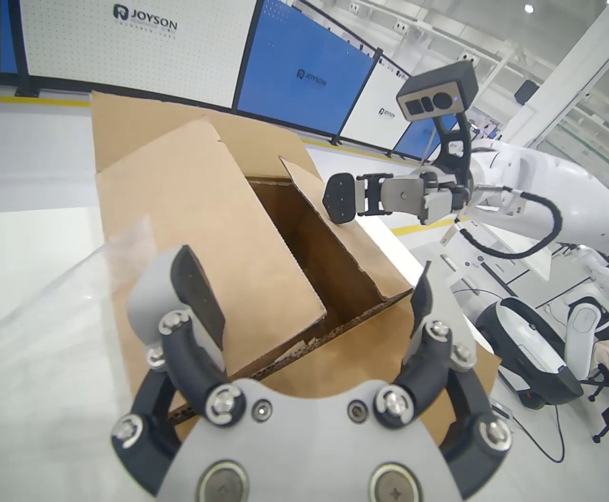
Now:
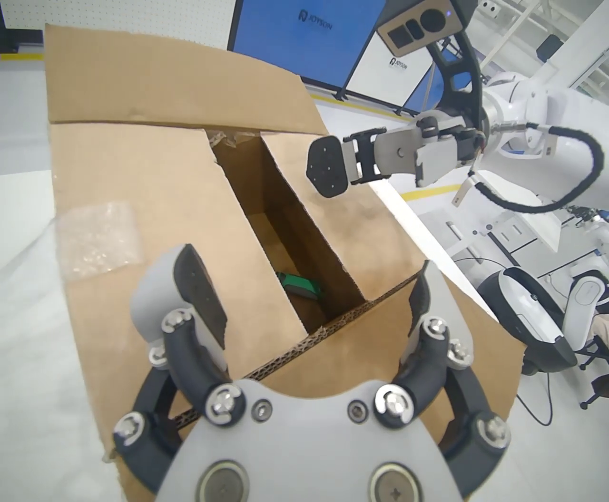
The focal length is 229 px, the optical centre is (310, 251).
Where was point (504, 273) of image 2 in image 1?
[501, 303]
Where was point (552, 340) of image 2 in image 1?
[555, 370]
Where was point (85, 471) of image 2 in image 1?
[94, 484]
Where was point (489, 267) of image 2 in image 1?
[486, 298]
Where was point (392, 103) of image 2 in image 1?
[383, 147]
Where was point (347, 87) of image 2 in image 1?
[341, 134]
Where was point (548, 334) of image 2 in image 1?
[550, 364]
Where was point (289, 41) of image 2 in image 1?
[288, 95]
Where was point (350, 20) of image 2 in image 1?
[342, 77]
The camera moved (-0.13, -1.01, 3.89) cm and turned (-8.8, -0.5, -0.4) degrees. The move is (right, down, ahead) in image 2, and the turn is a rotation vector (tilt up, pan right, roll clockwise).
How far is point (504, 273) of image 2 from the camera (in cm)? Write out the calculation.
In image 1: (501, 303)
Lens distortion: too large to triangulate
Depth by eye ≈ 156.7 cm
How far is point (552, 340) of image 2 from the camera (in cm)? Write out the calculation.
In image 1: (555, 370)
Lens distortion: too large to triangulate
Depth by eye ≈ 127.0 cm
